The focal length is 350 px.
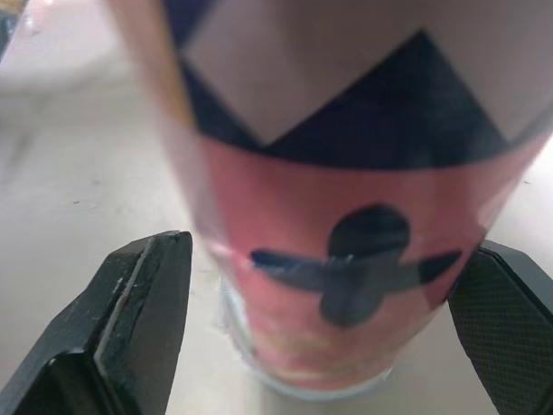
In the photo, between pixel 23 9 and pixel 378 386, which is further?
pixel 23 9

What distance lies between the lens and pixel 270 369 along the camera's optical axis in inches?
3.56

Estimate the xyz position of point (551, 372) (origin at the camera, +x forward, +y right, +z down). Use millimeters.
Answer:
(61, 48, 29)

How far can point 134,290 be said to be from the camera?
64 mm

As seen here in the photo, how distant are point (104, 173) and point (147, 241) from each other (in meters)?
0.09

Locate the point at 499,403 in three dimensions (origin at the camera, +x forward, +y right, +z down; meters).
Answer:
(0.070, 0.045, 0.040)

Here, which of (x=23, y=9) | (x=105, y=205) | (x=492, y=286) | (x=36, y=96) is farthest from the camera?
(x=23, y=9)

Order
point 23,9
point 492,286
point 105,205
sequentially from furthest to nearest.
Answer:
1. point 23,9
2. point 105,205
3. point 492,286

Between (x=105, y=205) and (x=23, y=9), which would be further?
(x=23, y=9)

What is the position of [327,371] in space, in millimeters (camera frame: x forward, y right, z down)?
(82, 12, 39)

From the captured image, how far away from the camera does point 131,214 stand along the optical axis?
13.6cm

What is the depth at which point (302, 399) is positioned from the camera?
0.292 ft

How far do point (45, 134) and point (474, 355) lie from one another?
198 mm

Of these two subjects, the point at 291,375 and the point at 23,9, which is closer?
the point at 291,375

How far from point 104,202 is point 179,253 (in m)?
0.08

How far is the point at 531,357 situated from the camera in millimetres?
63

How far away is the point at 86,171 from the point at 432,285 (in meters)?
0.14

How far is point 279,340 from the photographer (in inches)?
3.10

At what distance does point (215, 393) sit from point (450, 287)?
0.224 feet

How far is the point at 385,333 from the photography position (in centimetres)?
7.5

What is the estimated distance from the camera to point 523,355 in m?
0.07

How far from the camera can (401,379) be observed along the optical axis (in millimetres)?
89

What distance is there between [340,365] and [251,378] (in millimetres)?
29
